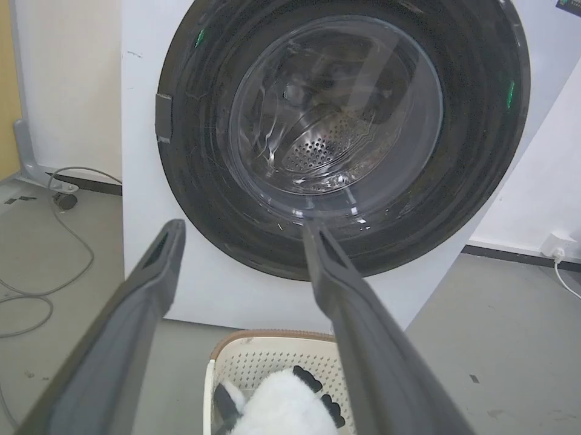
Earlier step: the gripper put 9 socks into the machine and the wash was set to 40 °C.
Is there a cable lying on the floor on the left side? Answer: Yes, a grey one.
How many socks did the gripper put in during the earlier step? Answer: The gripper put in 9 socks.
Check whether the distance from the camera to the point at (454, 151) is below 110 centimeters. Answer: Yes.
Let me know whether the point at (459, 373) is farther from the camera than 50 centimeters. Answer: Yes.
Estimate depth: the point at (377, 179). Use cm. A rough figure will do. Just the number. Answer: 53
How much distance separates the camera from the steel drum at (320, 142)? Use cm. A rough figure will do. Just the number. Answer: 50
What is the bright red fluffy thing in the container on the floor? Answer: It's mostly white, not red.
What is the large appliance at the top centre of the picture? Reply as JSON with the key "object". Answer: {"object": "washing machine"}
